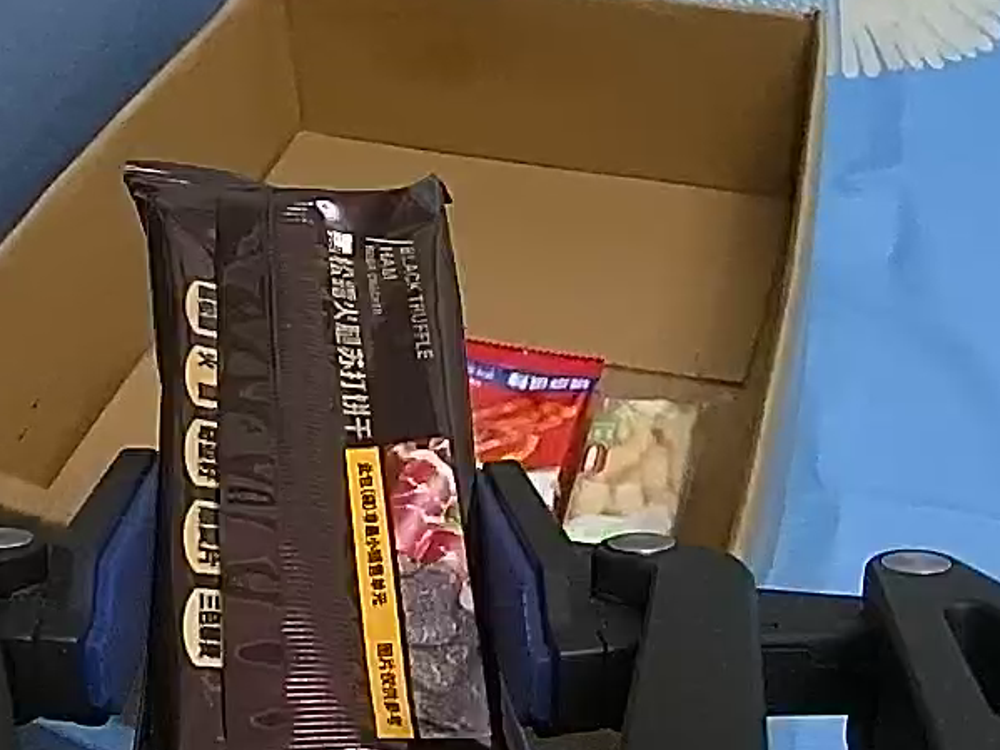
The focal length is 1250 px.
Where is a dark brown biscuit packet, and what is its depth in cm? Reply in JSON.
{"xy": [311, 495], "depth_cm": 11.9}
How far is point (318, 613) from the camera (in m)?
0.109
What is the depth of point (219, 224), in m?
0.144
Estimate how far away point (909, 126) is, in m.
0.646
